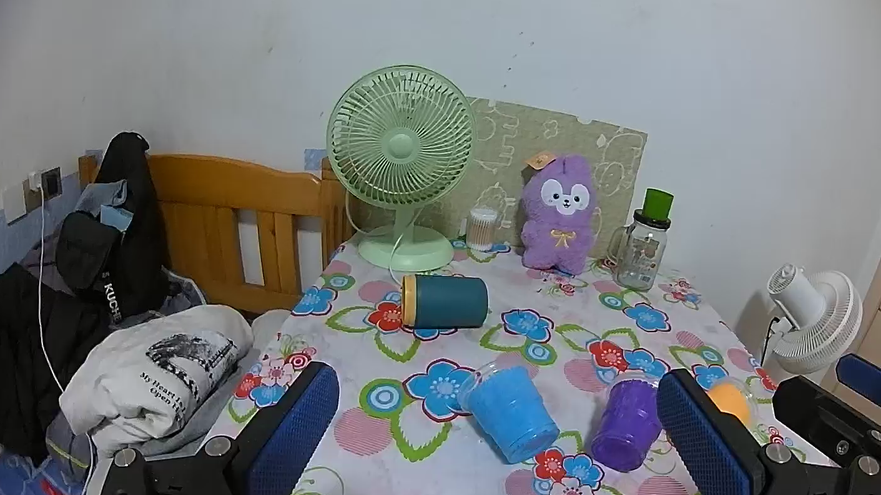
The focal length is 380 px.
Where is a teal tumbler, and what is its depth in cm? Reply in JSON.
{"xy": [446, 301], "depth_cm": 47.6}
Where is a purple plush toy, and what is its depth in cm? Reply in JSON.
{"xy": [557, 213], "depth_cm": 67.7}
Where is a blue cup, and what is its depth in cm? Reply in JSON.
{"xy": [509, 413], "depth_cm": 30.9}
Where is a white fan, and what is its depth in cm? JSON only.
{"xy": [813, 323], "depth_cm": 67.4}
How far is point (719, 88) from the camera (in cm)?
67.3
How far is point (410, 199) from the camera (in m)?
0.56
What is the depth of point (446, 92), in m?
0.50
